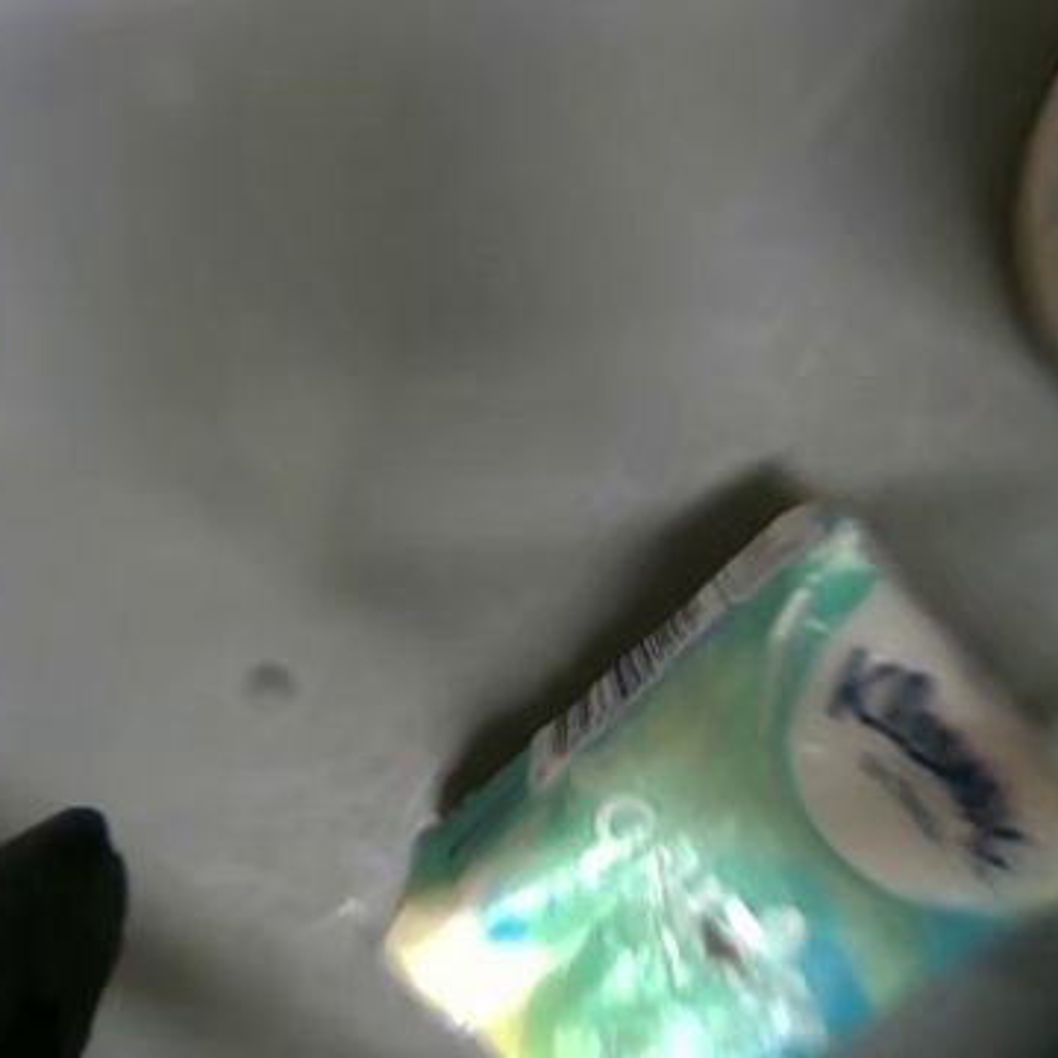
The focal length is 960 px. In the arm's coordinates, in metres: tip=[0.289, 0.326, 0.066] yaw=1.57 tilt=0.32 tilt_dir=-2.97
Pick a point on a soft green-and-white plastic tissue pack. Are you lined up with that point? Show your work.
Soft green-and-white plastic tissue pack: at (665, 950)
Spot straight below the gripper: (574, 792)
Error right in the image: about 0.011 m
Error up in the image: about -0.019 m
Image right, in the arm's axes = (cos(yaw), sin(yaw)) = (cos(1.57), sin(1.57)) = (0.001, 1.000)
Image up, in the arm's axes = (-sin(yaw), cos(yaw)) = (-1.000, 0.001)
Move = error right * image right + error up * image up = 0.011 * (0.001, 1.000) + (-0.019) * (-1.000, 0.001) = (0.019, 0.011) m
Target = tip + move = (0.289, 0.326) + (0.019, 0.011) = (0.308, 0.337) m
Length of the move = sqrt(0.019^2 + 0.011^2) = 0.022 m
Lined up (within 0.02 m)? 0.022 >= 0.02, so no
